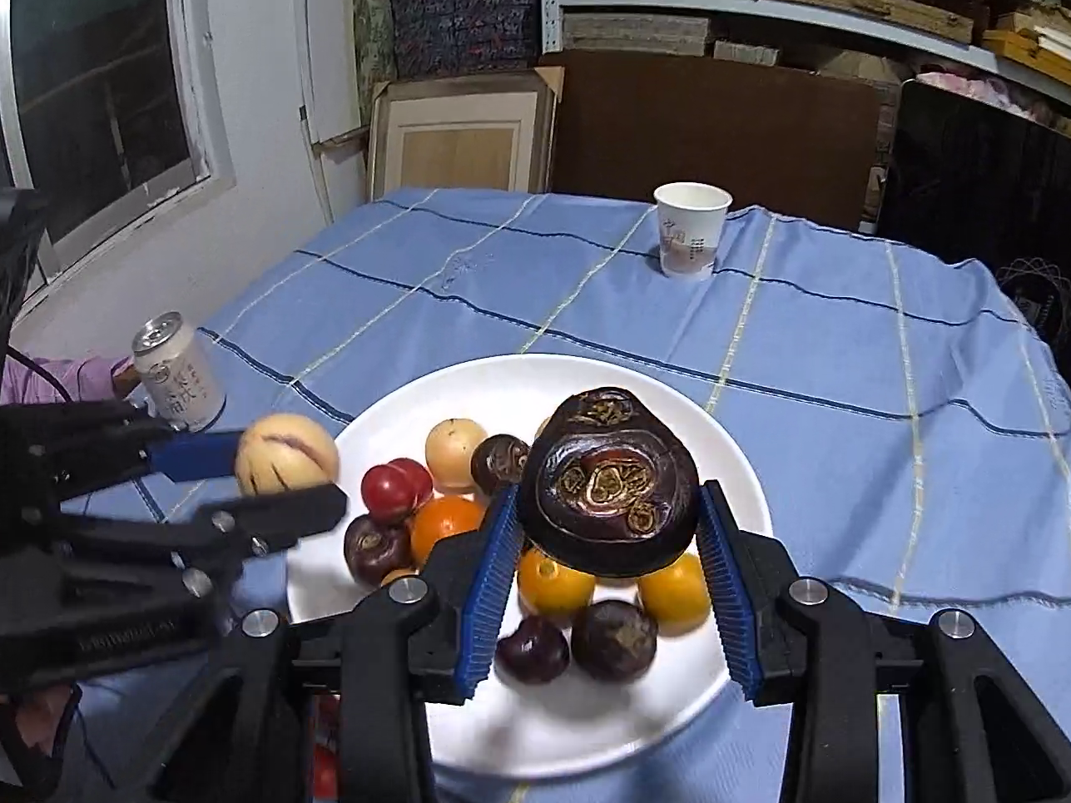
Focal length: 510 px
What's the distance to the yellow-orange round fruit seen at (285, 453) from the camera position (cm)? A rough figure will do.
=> 14 centimeters
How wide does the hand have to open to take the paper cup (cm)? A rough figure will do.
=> 6 centimeters
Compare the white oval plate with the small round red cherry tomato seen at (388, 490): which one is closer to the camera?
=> the white oval plate
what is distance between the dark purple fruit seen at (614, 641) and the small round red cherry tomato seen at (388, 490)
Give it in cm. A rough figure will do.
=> 13 centimeters
